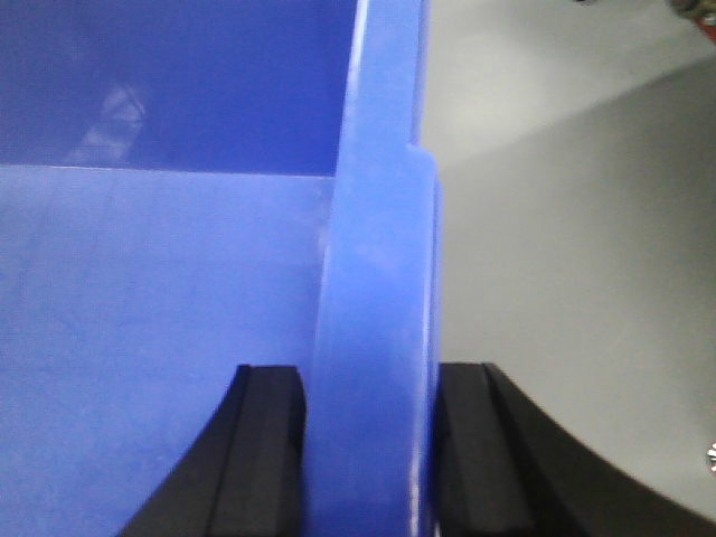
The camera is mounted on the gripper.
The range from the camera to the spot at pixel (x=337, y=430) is ninety-four millimetres.
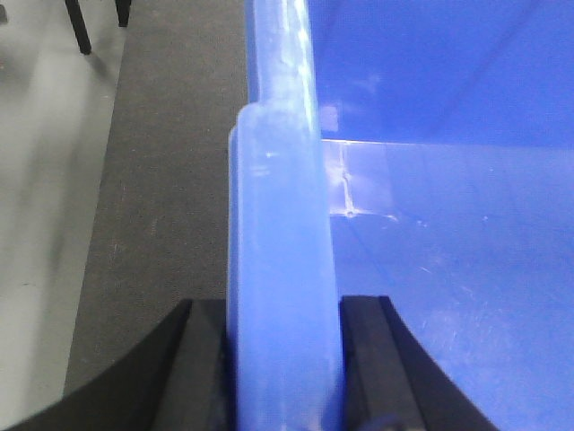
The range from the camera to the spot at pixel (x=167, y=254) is four hundred sixty-two millimetres.
